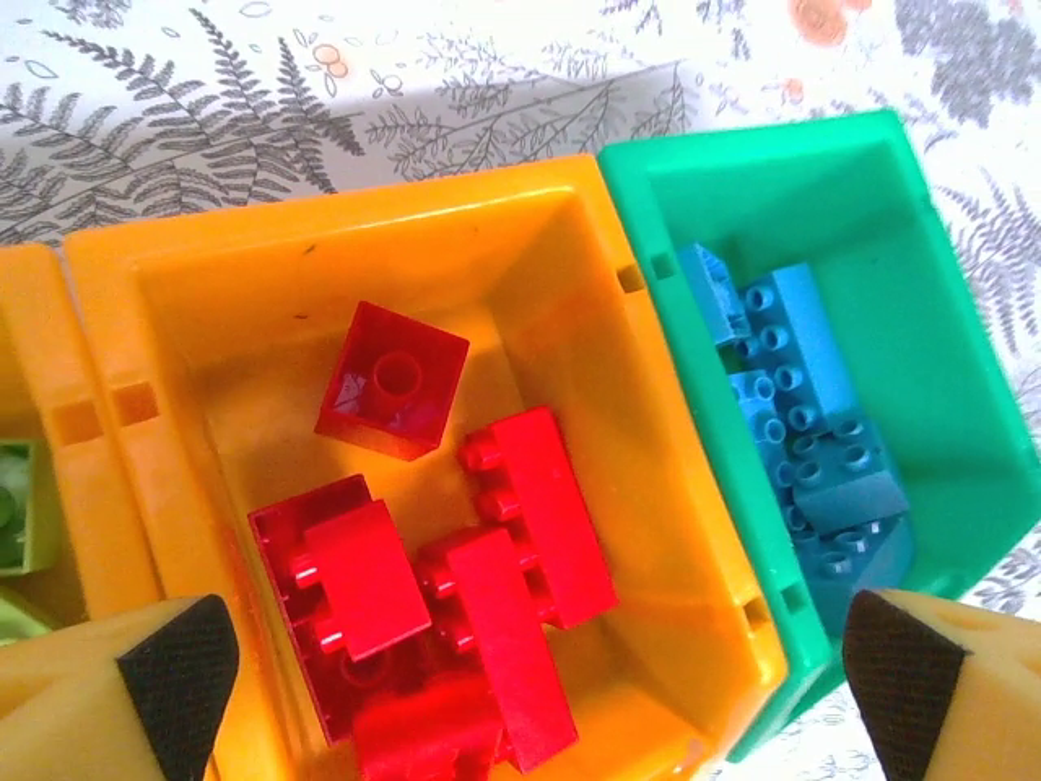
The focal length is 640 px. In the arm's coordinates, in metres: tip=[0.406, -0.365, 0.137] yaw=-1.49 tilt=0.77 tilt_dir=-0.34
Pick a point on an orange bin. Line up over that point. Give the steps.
Orange bin: pixel (218, 313)
Spot straight below the gripper: (420, 589)
Error right in the picture ~ -0.054 m
Error up in the picture ~ 0.065 m
Picture right, in the arm's axes = (cos(yaw), sin(yaw)) = (cos(-1.49), sin(-1.49)) = (0.081, -0.997)
Picture up, in the arm's axes = (-sin(yaw), cos(yaw)) = (0.997, 0.081)
Move = error right * picture right + error up * picture up = -0.054 * (0.081, -0.997) + 0.065 * (0.997, 0.081) = (0.060, 0.059) m
New position = tip + move = (0.406, -0.365) + (0.060, 0.059) = (0.466, -0.306) m
Distance to move = sqrt(0.060**2 + 0.059**2) = 0.084 m
Lined up before the move (within 0.02 m)? 0.084 >= 0.02, so no
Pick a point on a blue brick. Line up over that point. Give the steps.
Blue brick: pixel (792, 345)
Spot straight below the gripper: (420, 589)
Error right in the picture ~ 0.136 m
Error up in the picture ~ 0.082 m
Picture right, in the arm's axes = (cos(yaw), sin(yaw)) = (cos(-1.49), sin(-1.49)) = (0.081, -0.997)
Picture up, in the arm's axes = (-sin(yaw), cos(yaw)) = (0.997, 0.081)
Move = error right * picture right + error up * picture up = 0.136 * (0.081, -0.997) + 0.082 * (0.997, 0.081) = (0.093, -0.129) m
New position = tip + move = (0.406, -0.365) + (0.093, -0.129) = (0.499, -0.494) m
Distance to move = sqrt(0.093**2 + (-0.129)**2) = 0.159 m
Lined up before the move (within 0.02 m)? 0.159 >= 0.02, so no
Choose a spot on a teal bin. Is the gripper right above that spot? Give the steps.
Teal bin: pixel (830, 194)
Spot straight below the gripper: (420, 589)
Error right in the picture ~ 0.133 m
Error up in the picture ~ 0.129 m
Picture right, in the arm's axes = (cos(yaw), sin(yaw)) = (cos(-1.49), sin(-1.49)) = (0.081, -0.997)
Picture up, in the arm's axes = (-sin(yaw), cos(yaw)) = (0.997, 0.081)
Move = error right * picture right + error up * picture up = 0.133 * (0.081, -0.997) + 0.129 * (0.997, 0.081) = (0.139, -0.122) m
New position = tip + move = (0.406, -0.365) + (0.139, -0.122) = (0.545, -0.487) m
Distance to move = sqrt(0.139**2 + (-0.122)**2) = 0.185 m
Lined up (within 0.02 m)? 0.185 >= 0.02, so no
